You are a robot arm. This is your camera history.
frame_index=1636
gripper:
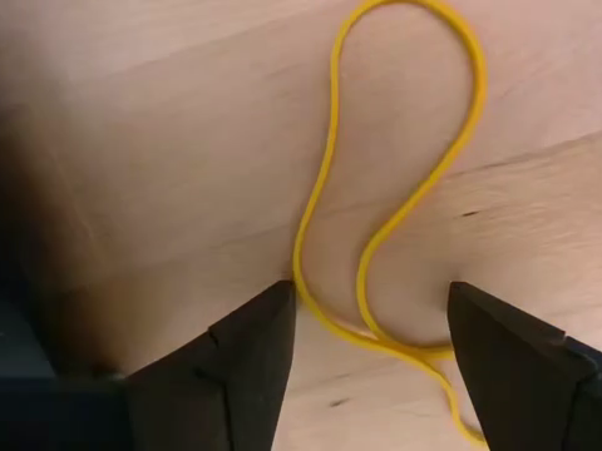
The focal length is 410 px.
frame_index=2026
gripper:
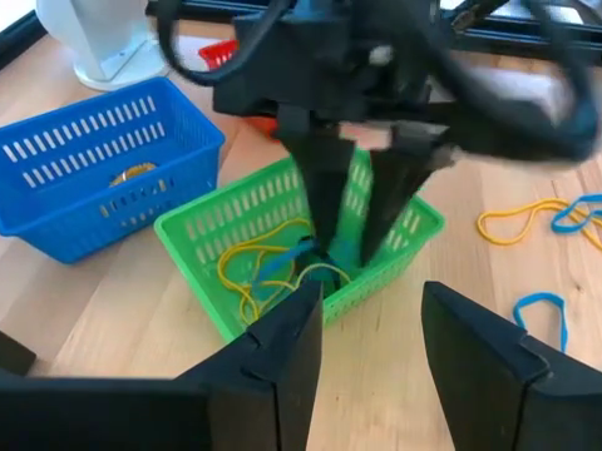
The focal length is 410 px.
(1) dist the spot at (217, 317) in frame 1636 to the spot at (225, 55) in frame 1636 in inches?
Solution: 2.4 in
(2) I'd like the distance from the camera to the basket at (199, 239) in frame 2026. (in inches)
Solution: 11.1 in
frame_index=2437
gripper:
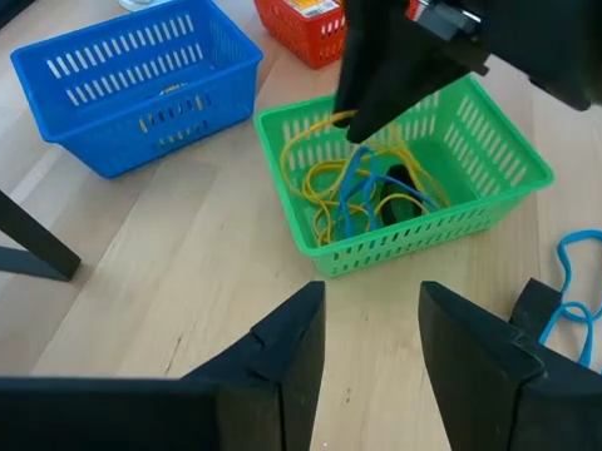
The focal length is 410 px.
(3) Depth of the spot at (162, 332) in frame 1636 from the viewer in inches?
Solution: 4.2 in
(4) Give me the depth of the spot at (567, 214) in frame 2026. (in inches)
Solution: 13.0 in
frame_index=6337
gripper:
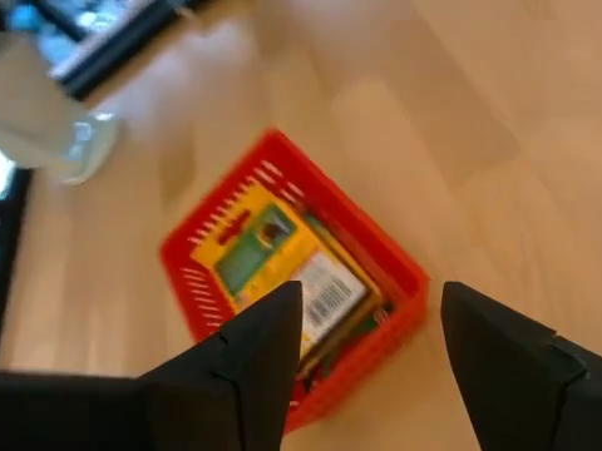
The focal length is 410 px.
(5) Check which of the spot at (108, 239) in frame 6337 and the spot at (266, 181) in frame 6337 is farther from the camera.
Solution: the spot at (108, 239) in frame 6337
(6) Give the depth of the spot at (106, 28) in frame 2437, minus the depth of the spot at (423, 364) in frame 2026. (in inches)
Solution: 3.1 in
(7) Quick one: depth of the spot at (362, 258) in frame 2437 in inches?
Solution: 9.4 in
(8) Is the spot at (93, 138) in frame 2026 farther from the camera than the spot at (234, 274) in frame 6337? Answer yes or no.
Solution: yes
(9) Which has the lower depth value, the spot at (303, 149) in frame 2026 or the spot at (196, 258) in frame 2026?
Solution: the spot at (303, 149) in frame 2026
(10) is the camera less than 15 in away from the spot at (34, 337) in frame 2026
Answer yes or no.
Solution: yes
